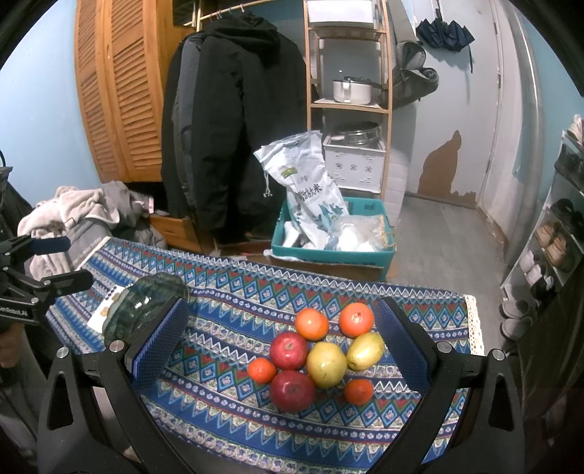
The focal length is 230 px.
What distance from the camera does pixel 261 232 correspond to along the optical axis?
1.043 metres

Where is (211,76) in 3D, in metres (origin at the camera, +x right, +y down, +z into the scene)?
(-0.214, -0.482, 0.530)

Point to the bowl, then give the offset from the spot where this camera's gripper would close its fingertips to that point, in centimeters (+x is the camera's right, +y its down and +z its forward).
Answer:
[145, 310], offset (-33.3, 14.4, 32.4)

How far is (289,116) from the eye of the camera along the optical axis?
0.698 metres

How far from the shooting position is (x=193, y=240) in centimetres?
105.0

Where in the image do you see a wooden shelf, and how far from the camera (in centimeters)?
(350, 107), 66.4 centimeters

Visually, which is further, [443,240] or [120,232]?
[443,240]

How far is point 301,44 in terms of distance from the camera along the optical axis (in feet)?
2.448

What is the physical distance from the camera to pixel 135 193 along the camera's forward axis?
102.7 centimetres

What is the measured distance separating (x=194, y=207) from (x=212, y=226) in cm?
12.7

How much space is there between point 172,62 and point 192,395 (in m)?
0.966

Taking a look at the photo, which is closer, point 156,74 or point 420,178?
point 156,74

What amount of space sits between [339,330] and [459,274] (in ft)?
3.113

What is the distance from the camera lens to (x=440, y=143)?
3.916 ft

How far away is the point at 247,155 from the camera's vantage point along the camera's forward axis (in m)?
0.700

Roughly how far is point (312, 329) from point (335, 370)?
8.8cm

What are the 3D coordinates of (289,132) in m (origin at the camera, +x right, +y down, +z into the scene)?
(0.023, -0.347, 0.703)

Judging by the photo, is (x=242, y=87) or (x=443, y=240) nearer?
(x=242, y=87)

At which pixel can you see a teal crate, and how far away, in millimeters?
[328, 255], 600 millimeters

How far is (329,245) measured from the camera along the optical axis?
0.648 metres
